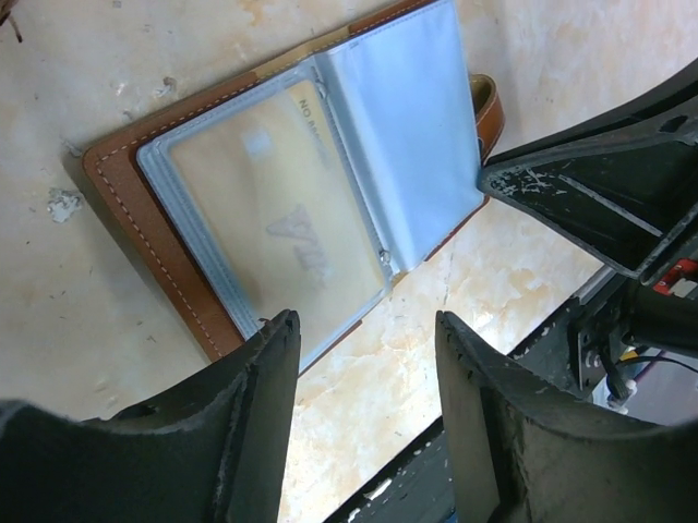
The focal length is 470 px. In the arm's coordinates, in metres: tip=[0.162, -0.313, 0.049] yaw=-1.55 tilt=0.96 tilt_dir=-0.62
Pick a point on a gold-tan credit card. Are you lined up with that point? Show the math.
Gold-tan credit card: at (272, 208)
Going straight down, the gripper lands at: (307, 303)
Gap right in the picture ≈ -0.016 m
Gap up in the picture ≈ 0.035 m
Picture right, in the arm's axes = (cos(yaw), sin(yaw)) = (cos(-1.55), sin(-1.55)) = (0.021, -1.000)
Picture up, in the arm's axes = (-sin(yaw), cos(yaw)) = (1.000, 0.021)
Move = gap right · picture right + gap up · picture up = -0.016 · (0.021, -1.000) + 0.035 · (1.000, 0.021) = (0.035, 0.017) m
Target = tip + move = (0.162, -0.313) + (0.035, 0.017) = (0.197, -0.296) m
Distance to move = √(0.035² + 0.017²) = 0.039 m
Lined up (within 0.02 m)? 0.039 ≥ 0.02, so no
